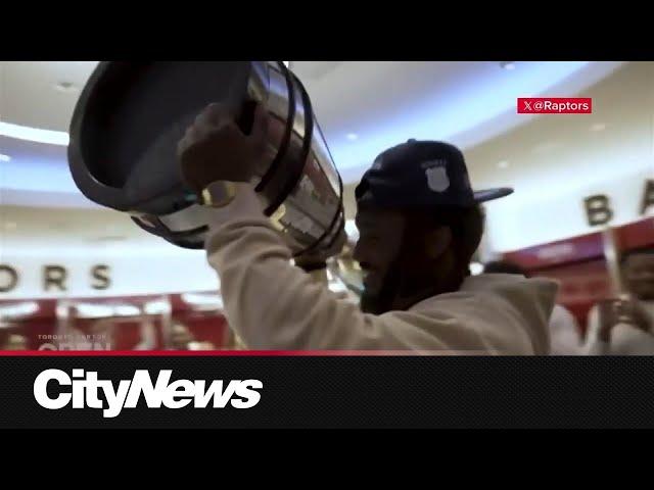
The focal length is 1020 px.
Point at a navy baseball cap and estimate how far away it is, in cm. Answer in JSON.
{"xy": [422, 179], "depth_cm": 189.6}
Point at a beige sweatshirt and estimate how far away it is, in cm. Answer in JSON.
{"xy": [344, 326], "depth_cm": 167.3}
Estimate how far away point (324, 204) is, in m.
1.981
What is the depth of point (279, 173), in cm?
182.8
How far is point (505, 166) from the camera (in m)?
2.683
